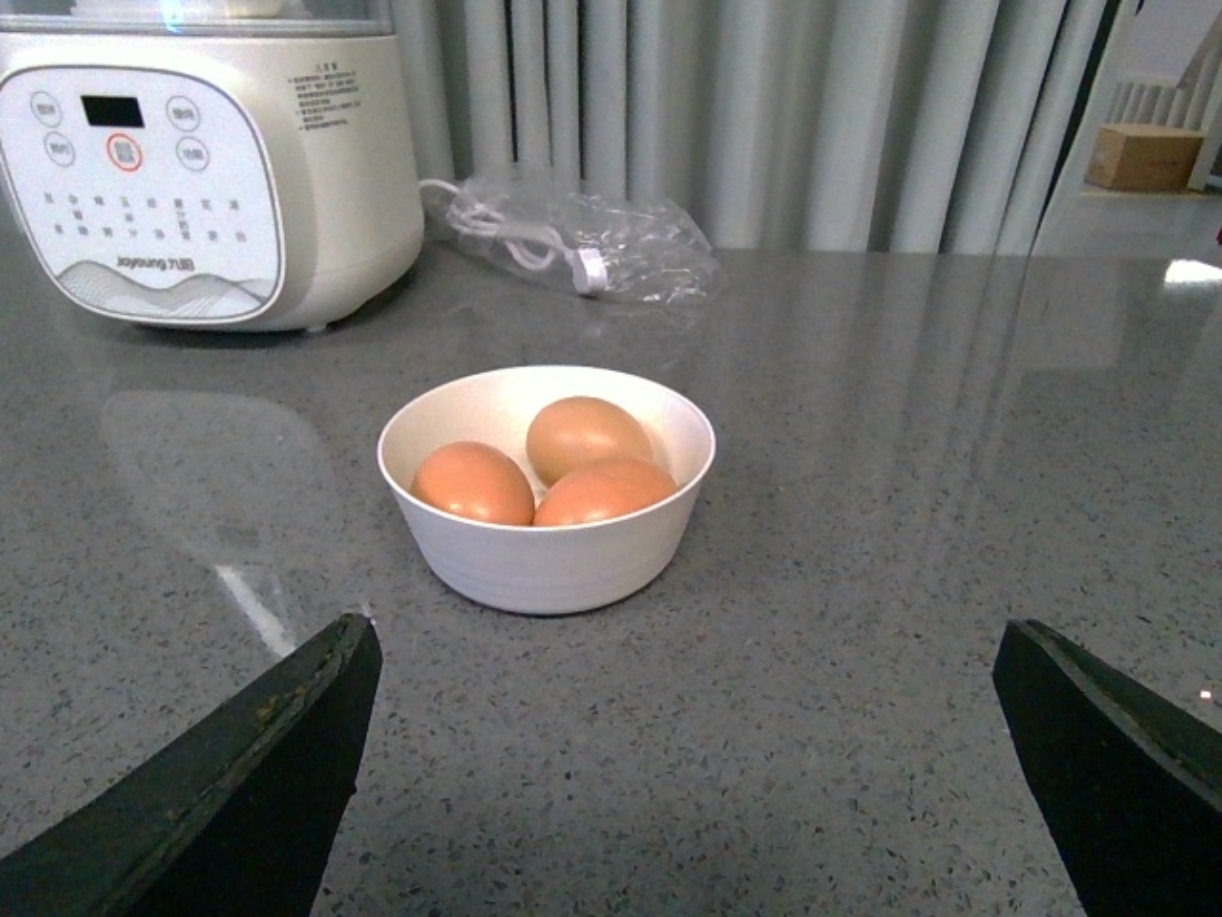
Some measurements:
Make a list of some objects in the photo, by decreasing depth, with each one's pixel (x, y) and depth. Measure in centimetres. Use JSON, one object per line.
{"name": "clear plastic bag", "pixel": [518, 218], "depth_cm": 59.3}
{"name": "white power cord", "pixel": [533, 247], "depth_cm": 57.8}
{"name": "white kitchen appliance", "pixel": [237, 165], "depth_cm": 38.4}
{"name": "brown egg", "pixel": [571, 432], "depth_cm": 28.6}
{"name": "brown egg", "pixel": [480, 482], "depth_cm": 25.2}
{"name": "brown egg", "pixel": [600, 490], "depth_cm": 24.5}
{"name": "white bowl", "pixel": [566, 570], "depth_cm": 23.3}

